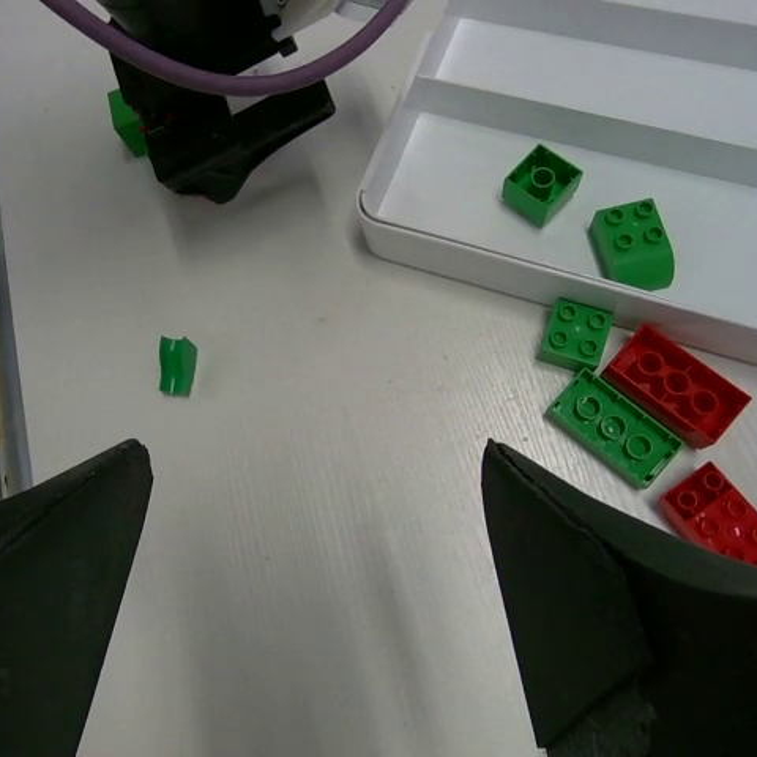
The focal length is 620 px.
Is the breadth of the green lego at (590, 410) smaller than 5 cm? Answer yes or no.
yes

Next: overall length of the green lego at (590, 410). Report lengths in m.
About 0.063 m.

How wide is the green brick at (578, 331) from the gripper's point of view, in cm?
My estimate is 3.1 cm.

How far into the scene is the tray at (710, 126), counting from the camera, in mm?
369 mm.

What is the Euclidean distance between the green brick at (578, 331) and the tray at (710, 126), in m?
My estimate is 0.162 m.

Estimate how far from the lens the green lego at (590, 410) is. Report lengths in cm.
The depth is 33.5 cm.

